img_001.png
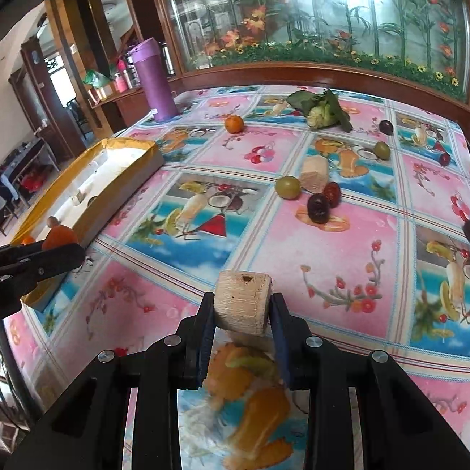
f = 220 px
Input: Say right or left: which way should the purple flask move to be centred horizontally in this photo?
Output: Right
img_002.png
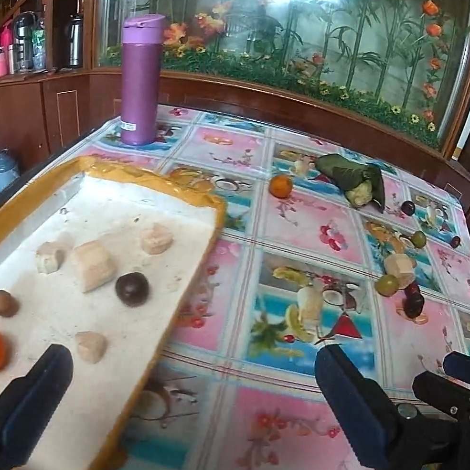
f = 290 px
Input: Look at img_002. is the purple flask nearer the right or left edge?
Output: Left
